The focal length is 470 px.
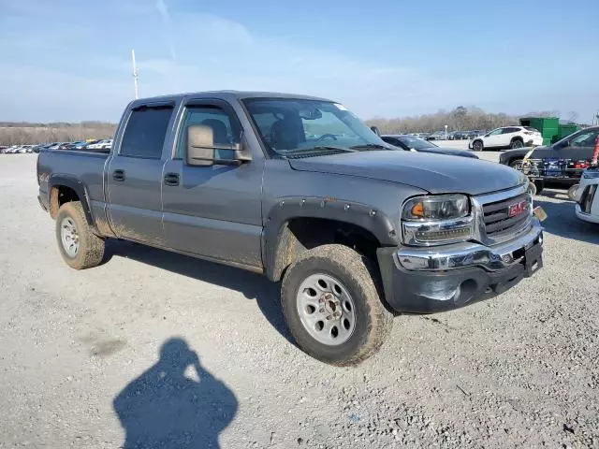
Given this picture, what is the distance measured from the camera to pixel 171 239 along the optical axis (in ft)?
14.6

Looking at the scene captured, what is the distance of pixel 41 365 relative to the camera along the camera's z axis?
3471mm

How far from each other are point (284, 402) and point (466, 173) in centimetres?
196

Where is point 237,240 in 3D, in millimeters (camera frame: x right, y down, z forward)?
(-512, 135, 3840)

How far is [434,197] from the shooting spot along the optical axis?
2.92 m

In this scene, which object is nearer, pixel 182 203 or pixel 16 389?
pixel 16 389

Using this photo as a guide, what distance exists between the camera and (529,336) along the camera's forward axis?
375 centimetres

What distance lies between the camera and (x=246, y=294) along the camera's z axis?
192 inches

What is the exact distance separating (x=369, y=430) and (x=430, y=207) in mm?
1383

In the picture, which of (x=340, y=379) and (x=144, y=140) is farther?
(x=144, y=140)

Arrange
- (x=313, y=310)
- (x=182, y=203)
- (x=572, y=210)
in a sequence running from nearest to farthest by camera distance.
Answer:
(x=313, y=310)
(x=182, y=203)
(x=572, y=210)

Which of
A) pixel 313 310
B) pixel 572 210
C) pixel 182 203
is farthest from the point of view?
pixel 572 210

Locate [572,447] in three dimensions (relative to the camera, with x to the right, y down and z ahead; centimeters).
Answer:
(144, 118, 246)

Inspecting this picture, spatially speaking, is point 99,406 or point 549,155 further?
point 549,155

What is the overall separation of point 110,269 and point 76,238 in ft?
1.94

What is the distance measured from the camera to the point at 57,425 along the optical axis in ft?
9.06

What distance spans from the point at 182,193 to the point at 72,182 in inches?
83.9

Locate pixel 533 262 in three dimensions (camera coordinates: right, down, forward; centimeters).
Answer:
(173, 28, 344)

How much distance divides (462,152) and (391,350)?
30.6ft

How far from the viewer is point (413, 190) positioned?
293 centimetres

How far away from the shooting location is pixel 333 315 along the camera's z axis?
3.39 m

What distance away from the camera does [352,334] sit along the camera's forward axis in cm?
323

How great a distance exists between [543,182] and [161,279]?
912 centimetres
